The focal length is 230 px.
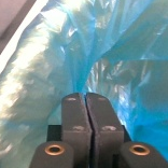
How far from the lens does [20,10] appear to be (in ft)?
1.259

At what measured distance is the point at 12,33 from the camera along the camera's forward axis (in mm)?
387

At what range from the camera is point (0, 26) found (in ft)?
1.235

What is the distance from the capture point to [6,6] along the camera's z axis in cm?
37.5

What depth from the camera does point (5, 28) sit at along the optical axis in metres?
0.381

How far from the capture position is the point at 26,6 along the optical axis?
387mm
